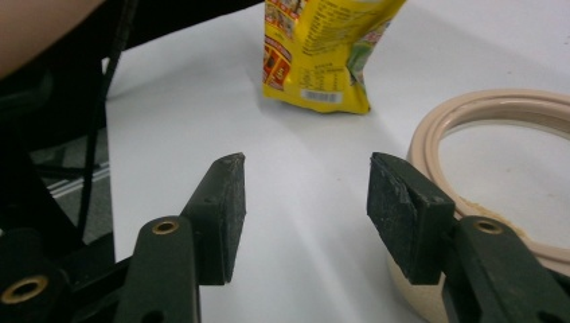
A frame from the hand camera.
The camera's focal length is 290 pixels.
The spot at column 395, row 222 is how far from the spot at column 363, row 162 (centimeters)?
They're about 14 centimeters apart.
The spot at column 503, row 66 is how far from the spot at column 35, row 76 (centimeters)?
They're about 43 centimeters apart.
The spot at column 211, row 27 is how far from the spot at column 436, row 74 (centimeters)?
They're about 30 centimeters apart.
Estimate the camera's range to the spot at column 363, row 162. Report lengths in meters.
It's 0.22 meters away.
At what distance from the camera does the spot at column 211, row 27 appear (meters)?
I'd say 0.41 meters.
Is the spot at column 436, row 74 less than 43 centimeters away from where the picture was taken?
Yes.
